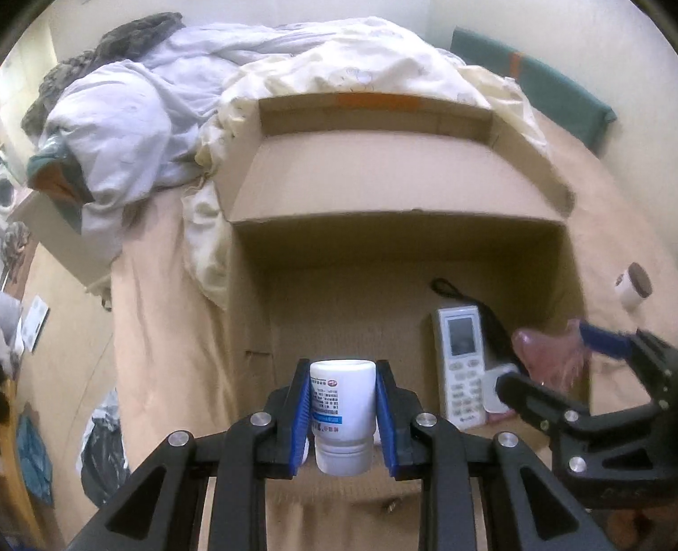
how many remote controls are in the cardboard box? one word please one
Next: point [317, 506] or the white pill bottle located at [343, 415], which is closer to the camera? white pill bottle located at [343, 415]
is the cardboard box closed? no, it's open
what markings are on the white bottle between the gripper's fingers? it has a label with small dark printed text and a bit of red and blue.
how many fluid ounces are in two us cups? two us cups is 16 fluid ounces.
